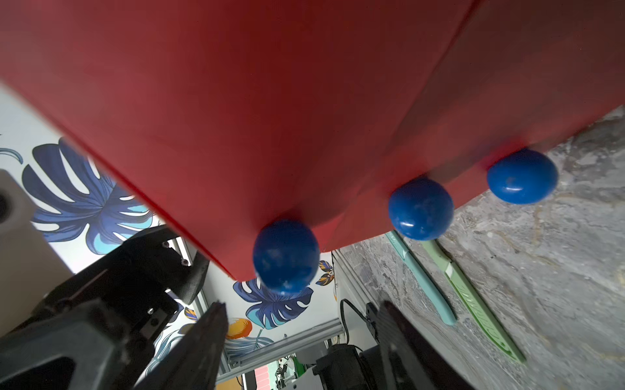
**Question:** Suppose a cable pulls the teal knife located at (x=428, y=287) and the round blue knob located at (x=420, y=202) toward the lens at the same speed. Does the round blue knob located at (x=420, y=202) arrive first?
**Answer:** yes

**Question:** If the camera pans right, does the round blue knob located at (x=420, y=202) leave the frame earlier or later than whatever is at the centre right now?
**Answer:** later

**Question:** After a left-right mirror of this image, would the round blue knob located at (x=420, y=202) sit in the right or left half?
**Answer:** left

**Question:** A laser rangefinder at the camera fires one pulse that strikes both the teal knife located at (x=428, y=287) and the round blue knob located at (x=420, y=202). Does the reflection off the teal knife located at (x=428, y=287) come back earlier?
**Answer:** no

